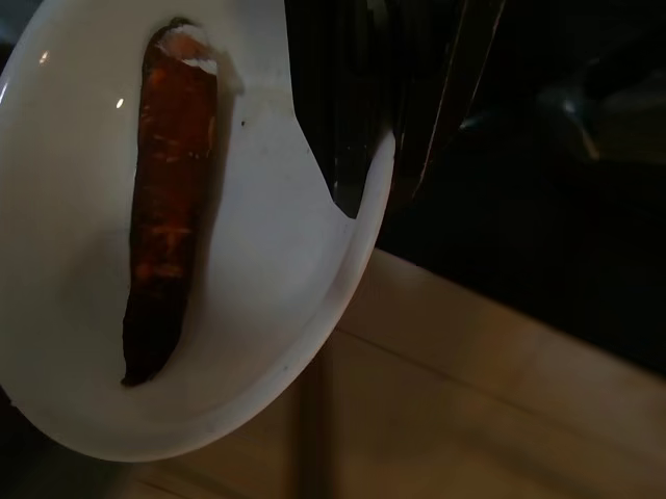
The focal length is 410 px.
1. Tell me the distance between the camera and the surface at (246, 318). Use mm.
122
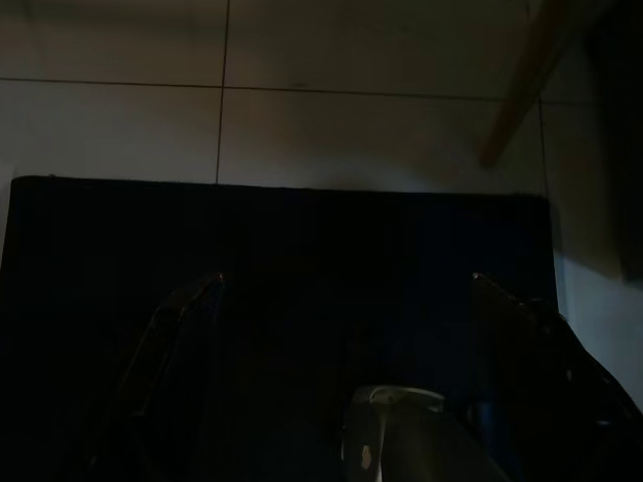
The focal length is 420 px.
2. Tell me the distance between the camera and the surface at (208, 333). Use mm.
94
